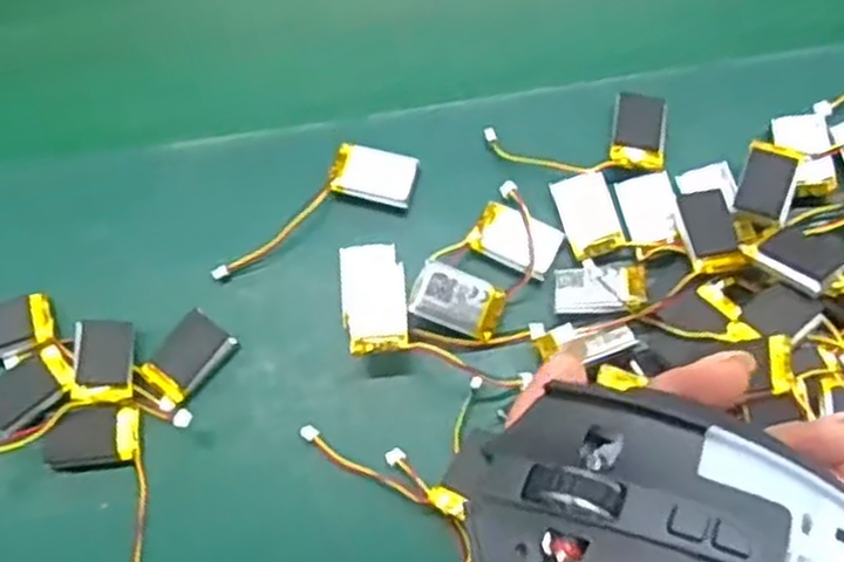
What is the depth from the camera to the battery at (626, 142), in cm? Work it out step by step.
Opposite edges: (482, 135), (666, 130)
True size parallel to the image plane ≈ 7.0 cm
Size in pixels = √((666 − 482)² + (135 − 130)²) = 184 px
Focal length ≈ 930 px
Distance = focal length × true size / size in pixels = 930 × 7.0 / 184 = 35.4 cm
